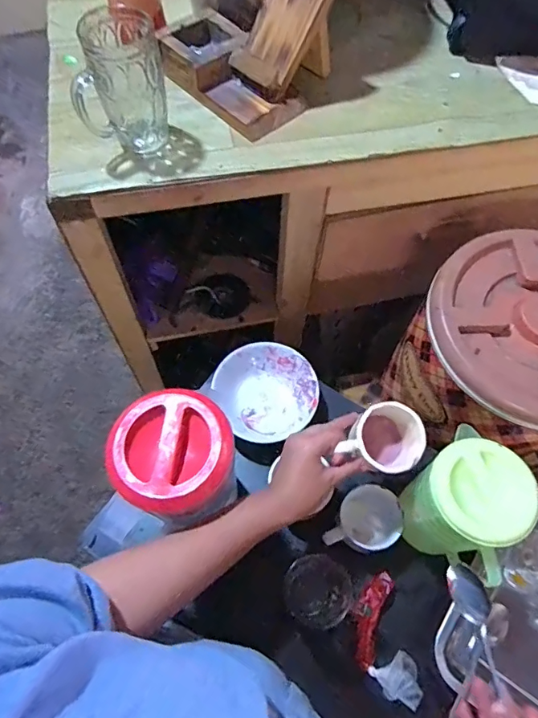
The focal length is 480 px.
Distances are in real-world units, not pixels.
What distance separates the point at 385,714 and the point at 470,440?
33.5 cm

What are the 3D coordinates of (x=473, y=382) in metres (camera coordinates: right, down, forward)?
(0.244, 0.028, 0.569)

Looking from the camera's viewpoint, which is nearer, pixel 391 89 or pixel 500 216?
pixel 391 89

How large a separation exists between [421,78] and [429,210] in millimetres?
175

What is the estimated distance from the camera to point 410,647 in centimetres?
58.5

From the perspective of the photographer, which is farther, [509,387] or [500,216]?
[500,216]

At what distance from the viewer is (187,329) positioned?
82.8cm

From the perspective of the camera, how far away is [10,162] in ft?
6.761

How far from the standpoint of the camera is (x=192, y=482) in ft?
1.516

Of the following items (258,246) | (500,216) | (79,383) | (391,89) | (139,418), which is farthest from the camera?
(79,383)

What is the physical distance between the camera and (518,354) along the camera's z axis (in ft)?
1.905

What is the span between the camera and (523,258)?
0.629 meters

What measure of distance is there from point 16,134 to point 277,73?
1953mm

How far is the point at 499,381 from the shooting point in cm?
56.7

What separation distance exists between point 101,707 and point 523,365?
54.0 cm

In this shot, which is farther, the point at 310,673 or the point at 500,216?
the point at 500,216

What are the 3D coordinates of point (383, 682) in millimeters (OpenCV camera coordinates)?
(137, 386, 570)

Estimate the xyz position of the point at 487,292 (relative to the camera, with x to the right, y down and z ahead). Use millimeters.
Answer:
(283, -86, 619)

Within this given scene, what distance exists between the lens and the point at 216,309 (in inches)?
34.73

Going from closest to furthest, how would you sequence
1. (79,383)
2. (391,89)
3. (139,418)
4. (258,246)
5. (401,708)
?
(139,418)
(401,708)
(391,89)
(258,246)
(79,383)

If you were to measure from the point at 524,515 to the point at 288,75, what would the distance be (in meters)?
0.567

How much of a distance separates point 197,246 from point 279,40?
0.330 metres

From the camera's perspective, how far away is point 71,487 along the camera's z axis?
1.454 meters
